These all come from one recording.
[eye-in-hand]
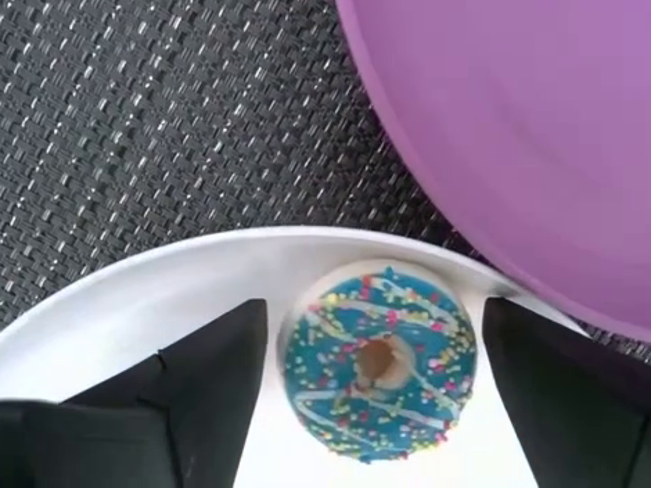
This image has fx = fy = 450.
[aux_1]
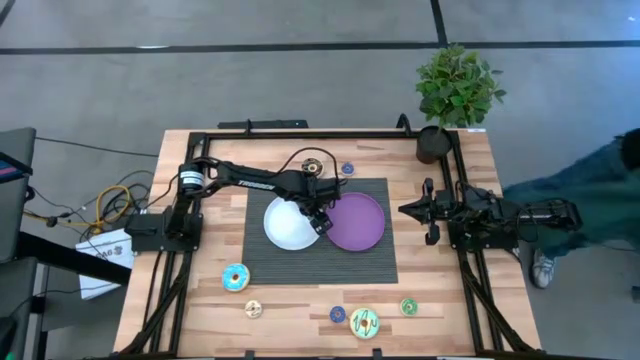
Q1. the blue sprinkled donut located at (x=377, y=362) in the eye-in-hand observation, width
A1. About 4.3 cm across.

